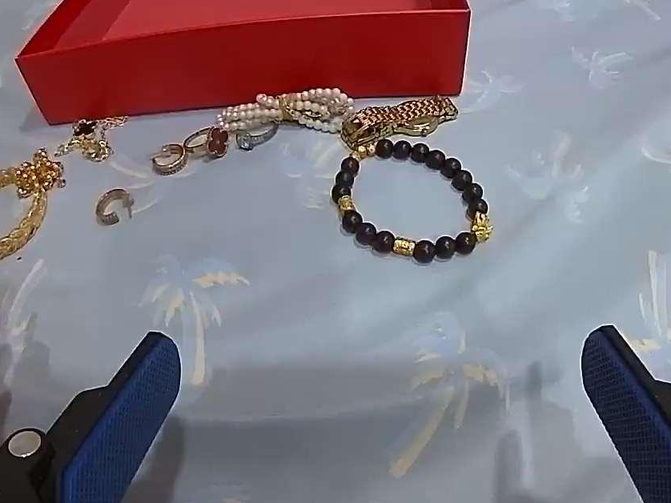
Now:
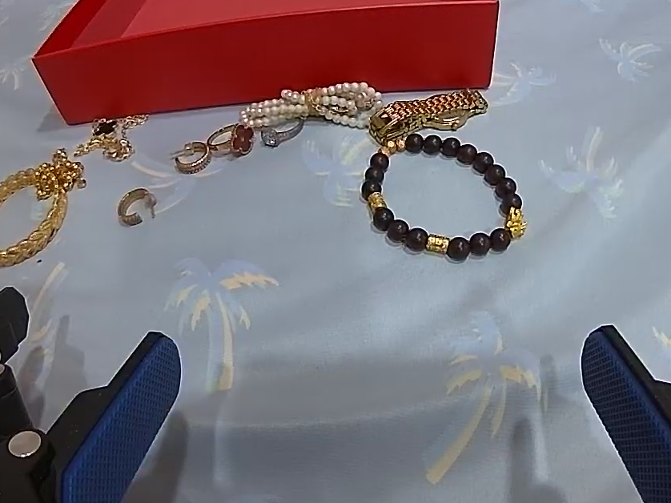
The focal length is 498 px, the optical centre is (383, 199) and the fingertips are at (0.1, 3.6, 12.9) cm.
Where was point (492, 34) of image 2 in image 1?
[464, 41]
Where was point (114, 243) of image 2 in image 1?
[91, 241]
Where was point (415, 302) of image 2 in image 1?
[381, 302]
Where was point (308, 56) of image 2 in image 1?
[285, 61]
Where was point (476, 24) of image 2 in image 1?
[449, 32]
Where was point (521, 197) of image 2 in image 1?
[487, 202]
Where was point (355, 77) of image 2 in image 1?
[329, 82]
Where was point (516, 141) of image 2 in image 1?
[486, 146]
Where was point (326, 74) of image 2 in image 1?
[301, 79]
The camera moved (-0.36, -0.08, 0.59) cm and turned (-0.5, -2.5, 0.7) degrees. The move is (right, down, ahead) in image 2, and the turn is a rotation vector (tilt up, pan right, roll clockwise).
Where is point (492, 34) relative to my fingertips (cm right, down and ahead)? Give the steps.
Match in image 1: (464, 41)
Lens distortion: small
Corrected for the turn = (464, 41) rotated by (0.5, 2.5, -0.7) degrees = (485, 34)
Disparity in x = 485 - 492 = -7 px, too small to triangulate
Depth by eye ~ 22.0 cm
Right of the camera ~ 5.1 cm
Down from the camera ~ -7.8 cm
From the fingertips = (right, down, depth) - fingertips = (5.1, -7.8, 22.0) - (0.1, 3.6, 12.9) = (5.0, -11.4, 9.1) cm
Is that point where the fingertips would close? no
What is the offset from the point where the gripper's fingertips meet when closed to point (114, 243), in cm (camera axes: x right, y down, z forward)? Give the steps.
Match in image 1: (91, 241)
Lens distortion: too large to triangulate
Depth by eye ~ 19.1 cm
Right of the camera ~ -11.6 cm
Down from the camera ~ 1.9 cm
From the fingertips = (right, down, depth) - fingertips = (-11.6, 1.9, 19.1) - (0.1, 3.6, 12.9) = (-11.7, -1.7, 6.2) cm
Is that point where the fingertips would close? no
